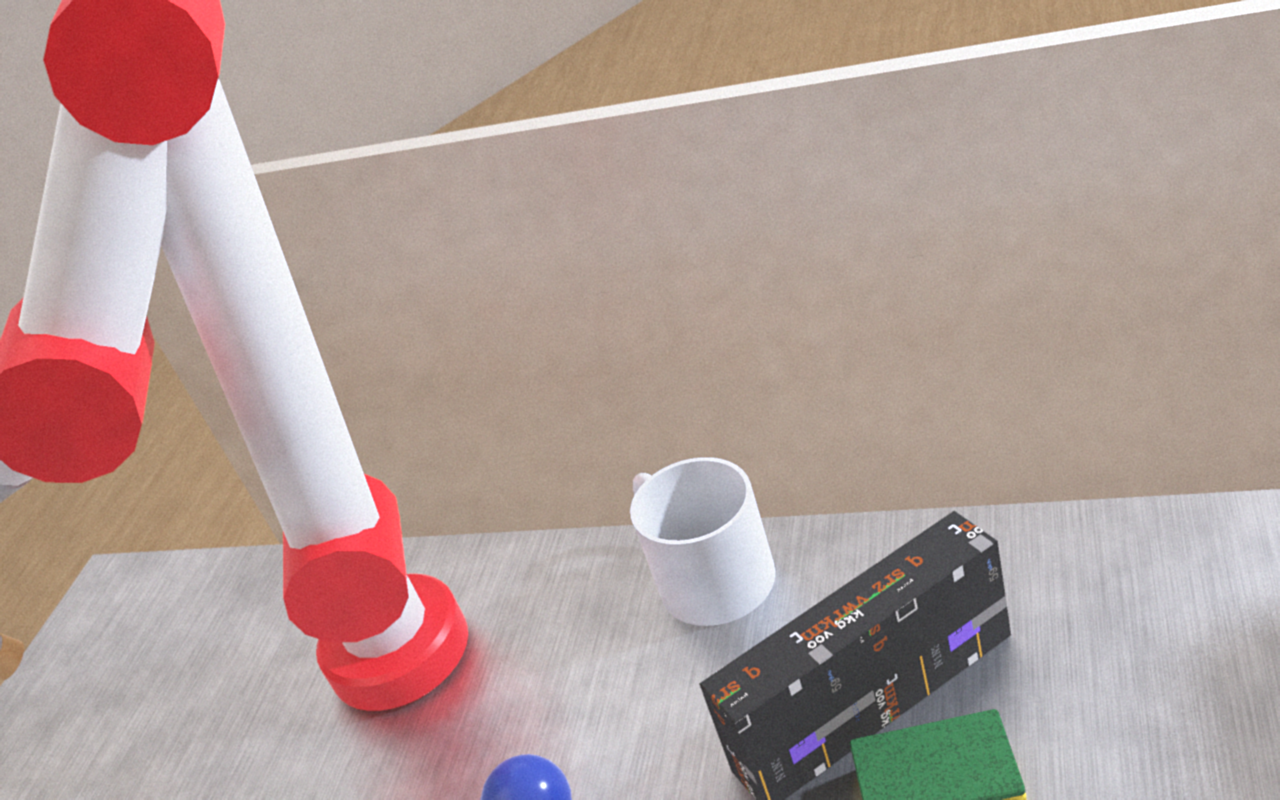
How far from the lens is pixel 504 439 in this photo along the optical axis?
130.6 centimetres

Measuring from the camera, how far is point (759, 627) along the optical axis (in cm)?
90.3

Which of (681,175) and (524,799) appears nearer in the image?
(524,799)

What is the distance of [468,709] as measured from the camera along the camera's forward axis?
91.6 cm

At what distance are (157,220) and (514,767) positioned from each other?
384 millimetres

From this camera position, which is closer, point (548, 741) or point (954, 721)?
point (954, 721)

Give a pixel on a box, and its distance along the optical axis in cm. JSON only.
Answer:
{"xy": [859, 658], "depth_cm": 76.7}

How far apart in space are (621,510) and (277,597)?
0.393 metres

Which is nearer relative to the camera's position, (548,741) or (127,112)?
(127,112)

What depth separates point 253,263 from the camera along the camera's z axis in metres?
0.751

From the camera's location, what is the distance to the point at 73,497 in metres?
2.993

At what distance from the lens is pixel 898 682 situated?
79.7 centimetres

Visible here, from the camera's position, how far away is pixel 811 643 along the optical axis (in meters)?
0.763

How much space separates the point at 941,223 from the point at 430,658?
0.529 metres

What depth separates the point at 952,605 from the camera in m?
0.792

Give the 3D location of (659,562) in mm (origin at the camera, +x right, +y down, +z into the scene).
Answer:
(13, 112, 893)

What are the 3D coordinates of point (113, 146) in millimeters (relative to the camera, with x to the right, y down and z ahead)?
(-277, -133, 679)

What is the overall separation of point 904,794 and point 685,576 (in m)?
0.219
